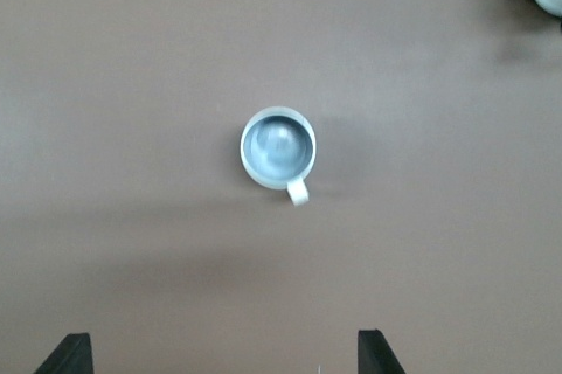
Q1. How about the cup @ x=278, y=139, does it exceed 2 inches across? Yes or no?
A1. yes

